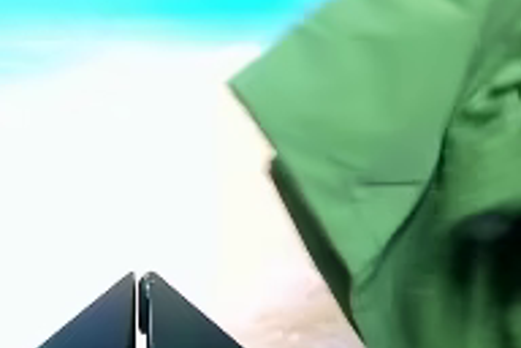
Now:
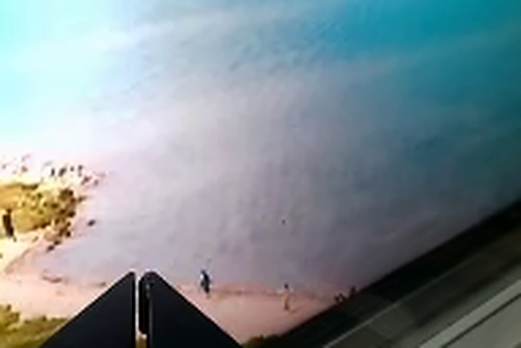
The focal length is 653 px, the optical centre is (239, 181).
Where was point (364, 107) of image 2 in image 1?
out of view
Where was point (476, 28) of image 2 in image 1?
out of view
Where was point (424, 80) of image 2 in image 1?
out of view
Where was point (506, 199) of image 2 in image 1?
out of view
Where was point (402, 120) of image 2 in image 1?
out of view
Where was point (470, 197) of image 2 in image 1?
out of view
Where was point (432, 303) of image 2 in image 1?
out of view
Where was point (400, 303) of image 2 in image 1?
out of view
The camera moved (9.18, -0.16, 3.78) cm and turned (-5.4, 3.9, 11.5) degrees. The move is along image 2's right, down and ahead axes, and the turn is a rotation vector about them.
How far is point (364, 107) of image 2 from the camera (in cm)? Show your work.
Same point in image 1: out of view, so can't triangulate
Depth ≈ 32.9 cm
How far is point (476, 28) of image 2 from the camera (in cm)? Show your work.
Same point in image 1: out of view, so can't triangulate
Depth ≈ 35.5 cm
